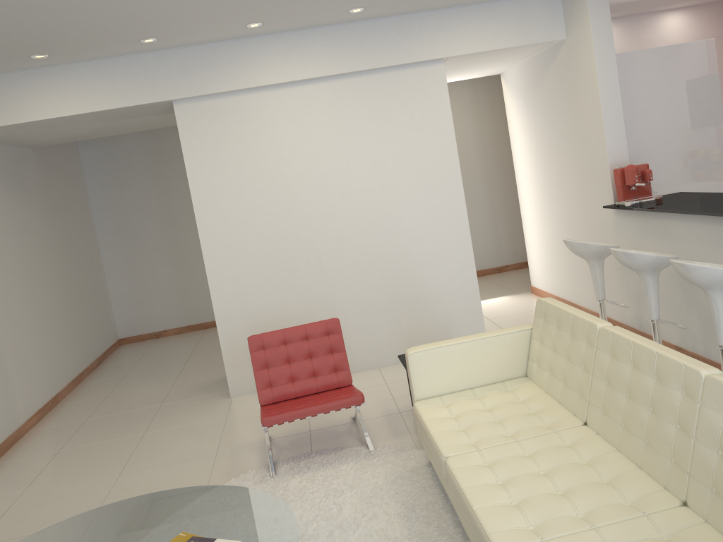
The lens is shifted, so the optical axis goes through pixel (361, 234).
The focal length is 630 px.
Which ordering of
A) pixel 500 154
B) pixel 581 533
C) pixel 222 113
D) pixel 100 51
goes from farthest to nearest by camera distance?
pixel 500 154 → pixel 222 113 → pixel 100 51 → pixel 581 533

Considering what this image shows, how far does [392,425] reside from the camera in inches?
180

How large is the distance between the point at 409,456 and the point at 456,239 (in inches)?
95.8

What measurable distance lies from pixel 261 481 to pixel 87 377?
14.3 ft

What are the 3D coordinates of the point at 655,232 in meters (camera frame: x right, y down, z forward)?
(2.32, -0.01, 4.94)

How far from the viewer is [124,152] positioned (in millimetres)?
8839

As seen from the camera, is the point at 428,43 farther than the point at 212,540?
Yes

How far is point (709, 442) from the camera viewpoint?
221cm

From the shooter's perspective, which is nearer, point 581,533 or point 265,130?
point 581,533

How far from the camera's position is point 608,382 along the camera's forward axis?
2915 mm

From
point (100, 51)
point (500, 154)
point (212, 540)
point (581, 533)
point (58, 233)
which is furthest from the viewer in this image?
point (500, 154)

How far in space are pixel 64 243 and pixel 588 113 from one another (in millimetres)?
6121

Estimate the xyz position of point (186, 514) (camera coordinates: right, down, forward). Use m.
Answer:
(-0.83, 1.32, 2.96)

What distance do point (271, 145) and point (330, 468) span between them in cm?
291

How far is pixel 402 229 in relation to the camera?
19.3 feet

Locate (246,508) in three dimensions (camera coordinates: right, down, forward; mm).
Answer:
(-538, 1279, 2911)

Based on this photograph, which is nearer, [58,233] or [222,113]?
[222,113]

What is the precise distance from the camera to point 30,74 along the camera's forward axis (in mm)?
5325

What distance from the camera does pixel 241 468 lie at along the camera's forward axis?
4.29 meters

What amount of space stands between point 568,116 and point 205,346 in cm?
520

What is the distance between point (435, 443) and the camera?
3174 millimetres

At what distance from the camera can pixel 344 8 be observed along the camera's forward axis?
5089mm

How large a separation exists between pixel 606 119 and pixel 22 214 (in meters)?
5.87
